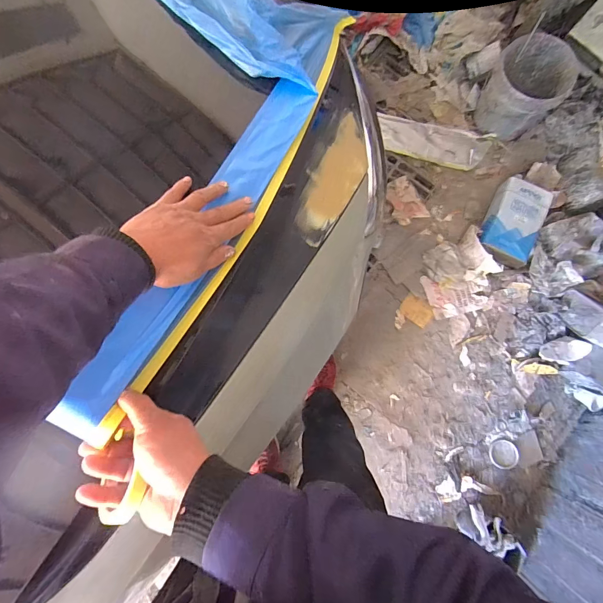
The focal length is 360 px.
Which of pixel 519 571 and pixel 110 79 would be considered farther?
pixel 110 79

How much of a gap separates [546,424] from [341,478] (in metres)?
0.968

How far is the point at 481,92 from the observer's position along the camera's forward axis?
1442mm

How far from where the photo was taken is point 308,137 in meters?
0.598

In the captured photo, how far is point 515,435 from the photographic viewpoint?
129.2 cm

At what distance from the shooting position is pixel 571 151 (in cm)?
137.5

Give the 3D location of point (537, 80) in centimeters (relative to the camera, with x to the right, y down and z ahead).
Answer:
(92.6, -86.9, 141.8)

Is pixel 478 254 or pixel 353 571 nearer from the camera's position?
pixel 353 571

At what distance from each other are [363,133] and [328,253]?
257mm

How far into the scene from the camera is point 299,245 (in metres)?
0.572

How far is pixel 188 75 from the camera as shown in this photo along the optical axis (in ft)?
6.310

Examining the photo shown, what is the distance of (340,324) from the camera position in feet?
2.481

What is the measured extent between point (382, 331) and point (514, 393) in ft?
1.736

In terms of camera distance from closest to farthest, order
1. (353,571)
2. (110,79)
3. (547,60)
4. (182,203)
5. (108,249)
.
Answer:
(353,571)
(108,249)
(182,203)
(547,60)
(110,79)

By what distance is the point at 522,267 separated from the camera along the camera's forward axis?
1352 millimetres

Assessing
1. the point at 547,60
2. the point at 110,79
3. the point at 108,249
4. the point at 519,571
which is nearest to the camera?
the point at 108,249

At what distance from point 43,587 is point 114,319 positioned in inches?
13.11

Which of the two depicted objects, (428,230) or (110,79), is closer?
(428,230)

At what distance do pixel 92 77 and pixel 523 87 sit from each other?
1.790 meters

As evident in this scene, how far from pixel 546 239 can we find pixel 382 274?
63.4 centimetres

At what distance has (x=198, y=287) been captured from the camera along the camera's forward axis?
468mm

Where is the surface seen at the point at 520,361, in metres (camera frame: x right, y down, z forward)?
(0.809, 0.220, 1.336)

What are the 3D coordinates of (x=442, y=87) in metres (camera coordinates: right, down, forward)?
(0.586, -0.889, 1.500)
